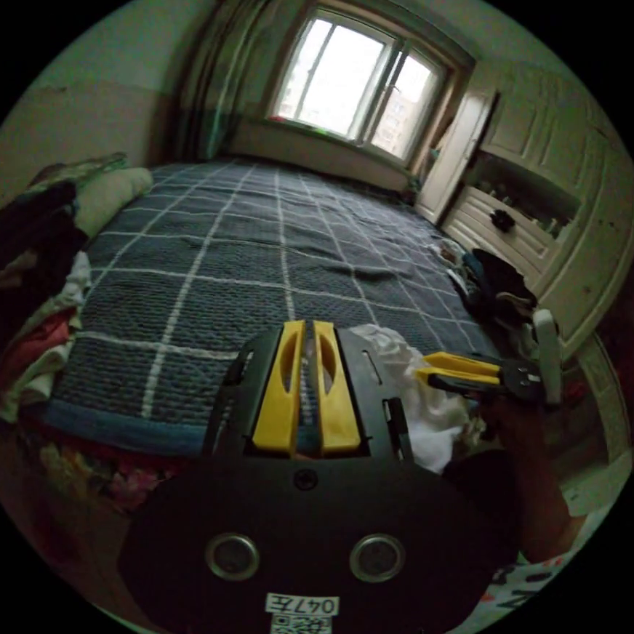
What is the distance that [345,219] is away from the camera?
0.877 metres

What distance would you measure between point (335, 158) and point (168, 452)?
2.090m

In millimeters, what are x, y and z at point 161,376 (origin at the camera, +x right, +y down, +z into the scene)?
(-181, 68, 190)

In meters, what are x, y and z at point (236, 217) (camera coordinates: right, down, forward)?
(-0.237, -0.300, 0.543)

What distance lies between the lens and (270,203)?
70.7 centimetres

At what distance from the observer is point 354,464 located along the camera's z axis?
1.96 inches

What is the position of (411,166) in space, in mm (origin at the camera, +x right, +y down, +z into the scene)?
(1047, -1645, 1752)

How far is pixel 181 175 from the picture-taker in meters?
0.773

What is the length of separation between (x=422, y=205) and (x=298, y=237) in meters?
1.803

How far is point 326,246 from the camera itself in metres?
0.590

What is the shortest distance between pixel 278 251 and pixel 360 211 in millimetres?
866

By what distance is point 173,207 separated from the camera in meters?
0.498

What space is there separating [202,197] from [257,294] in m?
0.567

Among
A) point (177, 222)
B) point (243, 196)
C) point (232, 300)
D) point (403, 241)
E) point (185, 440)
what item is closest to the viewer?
point (185, 440)

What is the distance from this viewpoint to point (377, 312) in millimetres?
442

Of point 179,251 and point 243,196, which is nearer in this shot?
point 179,251

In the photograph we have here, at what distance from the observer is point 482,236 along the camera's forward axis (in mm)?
1172

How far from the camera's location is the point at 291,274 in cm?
42.3

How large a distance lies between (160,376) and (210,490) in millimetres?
215

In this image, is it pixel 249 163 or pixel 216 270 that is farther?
pixel 249 163

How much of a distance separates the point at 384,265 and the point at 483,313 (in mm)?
449

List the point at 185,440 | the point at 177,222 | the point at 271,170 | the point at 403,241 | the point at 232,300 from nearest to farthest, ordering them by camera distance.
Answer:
the point at 185,440 → the point at 232,300 → the point at 177,222 → the point at 403,241 → the point at 271,170

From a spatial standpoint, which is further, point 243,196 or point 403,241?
point 403,241
